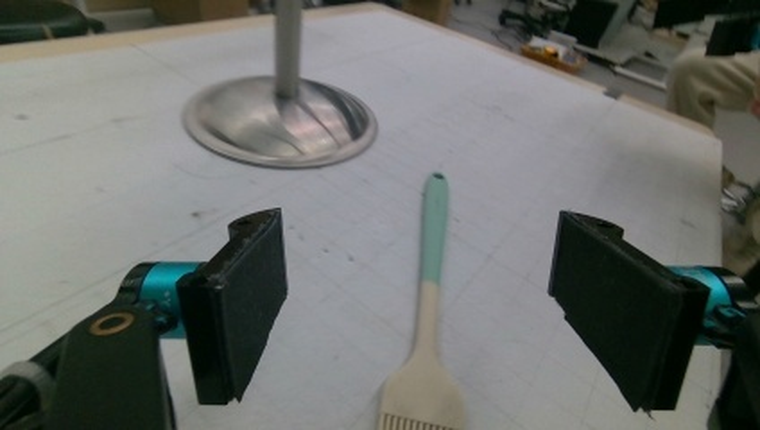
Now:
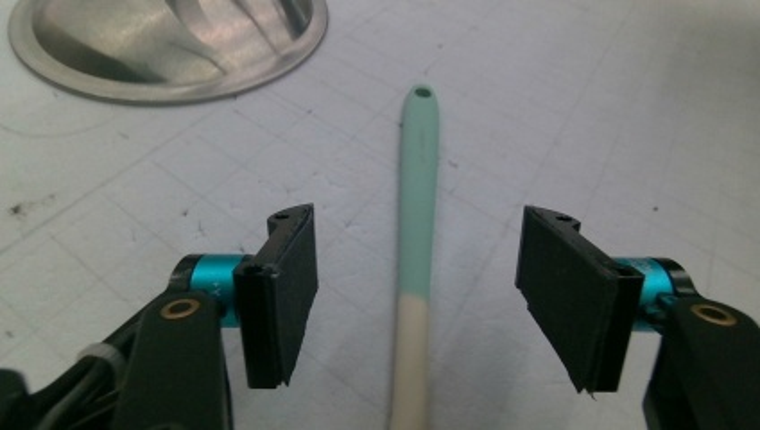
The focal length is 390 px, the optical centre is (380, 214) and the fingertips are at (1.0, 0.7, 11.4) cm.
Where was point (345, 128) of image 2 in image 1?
[387, 192]
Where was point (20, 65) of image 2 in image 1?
[190, 137]
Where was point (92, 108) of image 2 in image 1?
[234, 165]
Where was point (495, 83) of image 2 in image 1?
[487, 176]
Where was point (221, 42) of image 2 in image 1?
[303, 135]
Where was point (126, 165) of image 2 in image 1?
[255, 198]
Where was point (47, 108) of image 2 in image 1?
[208, 162]
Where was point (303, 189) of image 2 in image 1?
[362, 223]
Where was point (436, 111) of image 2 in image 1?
[447, 188]
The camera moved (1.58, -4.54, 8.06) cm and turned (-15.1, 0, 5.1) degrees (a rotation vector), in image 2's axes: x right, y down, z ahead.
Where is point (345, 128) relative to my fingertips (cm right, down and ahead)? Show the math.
Match in image 1: (387, 192)
Lens distortion: small
Corrected for the turn = (387, 192) rotated by (15.1, 0, -5.1) degrees = (381, 84)
Disparity in y = 84 − 128 = -44 px
Pixels from centre = 84 − 214 = -130 px
Depth = (focal length × move down − pixels from centre × move ahead) / disparity = (390 × (-4.54) − (-130) × 8.06) / (-44) = (-1770.6 − (-1047.8)) / (-44) = -722.8 / (-44) = 16.4 cm
Right of the camera = (x − centre x) × depth / focal length = (345 − 380) × 16.4 / 390 = -1.5 cm
Down from the camera = (y − centre y) × depth / focal length = (128 − 214) × 16.4 / 390 = -3.6 cm
Offset = (right, down, depth) − fingertips = (-1.5, -3.6, 16.4) − (1.0, 0.7, 11.4) = (-2.5, -4.3, 5.0) cm
Would the fingertips close on that exact spot? no
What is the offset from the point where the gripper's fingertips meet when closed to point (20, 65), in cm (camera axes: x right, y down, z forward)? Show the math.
Match in image 1: (190, 137)
Lens distortion: small
Corrected for the turn = (190, 137) rotated by (15.1, 0, -5.1) degrees = (162, 41)
Disparity in x = 162 − 20 = 142 px
Pixels from centre = 162 − 380 = -218 px
Depth = (focal length × move right − pixels from centre × move ahead) / disparity = (390 × 1.58 − (-218) × 8.06) / 142 = (616.2 − (-1757.08)) / 142 = 2373.28 / 142 = 16.7 cm
Right of the camera = (x − centre x) × depth / focal length = (20 − 380) × 16.7 / 390 = -15.4 cm
Down from the camera = (y − centre y) × depth / focal length = (65 − 214) × 16.7 / 390 = -6.4 cm
Offset = (right, down, depth) − fingertips = (-15.4, -6.4, 16.7) − (1.0, 0.7, 11.4) = (-16.4, -7.1, 5.3) cm
Would the fingertips close on that exact spot? no
